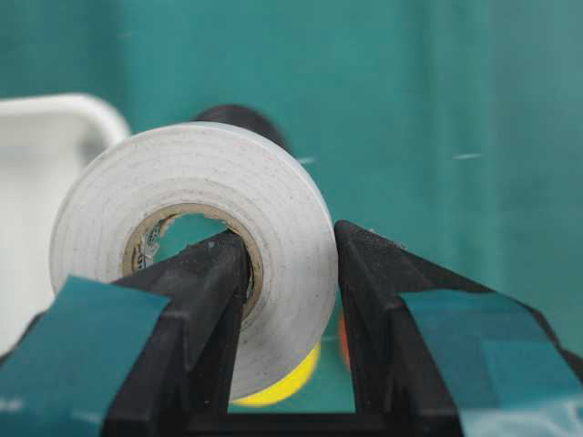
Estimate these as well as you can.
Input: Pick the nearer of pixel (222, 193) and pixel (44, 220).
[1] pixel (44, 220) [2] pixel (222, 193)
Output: [2] pixel (222, 193)
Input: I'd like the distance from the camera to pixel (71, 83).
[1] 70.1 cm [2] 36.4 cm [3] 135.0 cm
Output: [2] 36.4 cm
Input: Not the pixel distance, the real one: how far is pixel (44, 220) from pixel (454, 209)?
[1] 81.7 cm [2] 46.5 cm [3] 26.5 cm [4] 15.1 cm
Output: [3] 26.5 cm
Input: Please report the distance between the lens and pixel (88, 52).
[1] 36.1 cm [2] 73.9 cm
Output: [1] 36.1 cm
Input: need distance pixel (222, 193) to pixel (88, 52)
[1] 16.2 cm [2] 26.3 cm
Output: [2] 26.3 cm
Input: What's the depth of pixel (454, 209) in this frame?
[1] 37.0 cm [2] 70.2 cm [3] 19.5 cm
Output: [1] 37.0 cm
